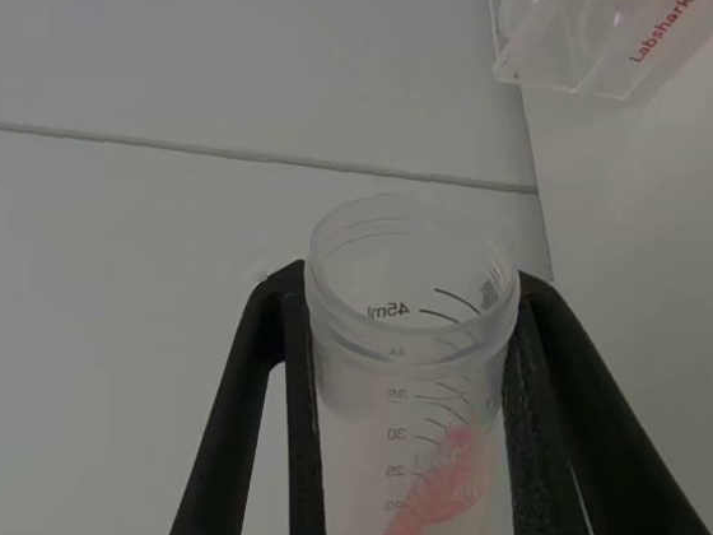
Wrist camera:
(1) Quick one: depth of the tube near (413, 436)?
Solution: 12 cm.
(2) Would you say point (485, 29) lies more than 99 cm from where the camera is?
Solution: No.
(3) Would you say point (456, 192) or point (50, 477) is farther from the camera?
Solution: Point (456, 192).
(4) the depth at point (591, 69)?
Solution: 36 cm.
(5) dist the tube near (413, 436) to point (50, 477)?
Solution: 26 cm.
